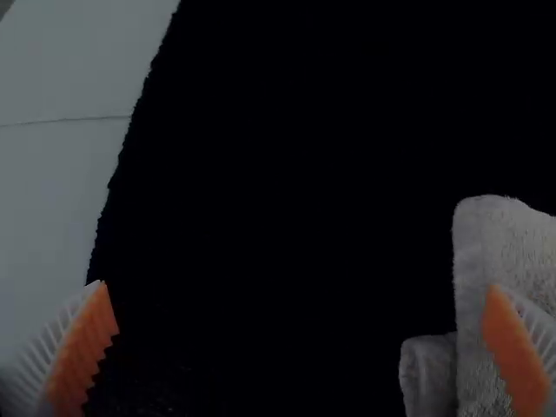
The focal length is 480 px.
pixel 462,373 depth: 141 millimeters.
distant one of pixel 501,264, pixel 125,93: Pixel 125,93.
distance between pixel 126,38 and pixel 462,373: 269 millimeters.
viewer distance to pixel 522,368: 96 millimeters.
pixel 126,38 distance to camera: 271 millimeters.
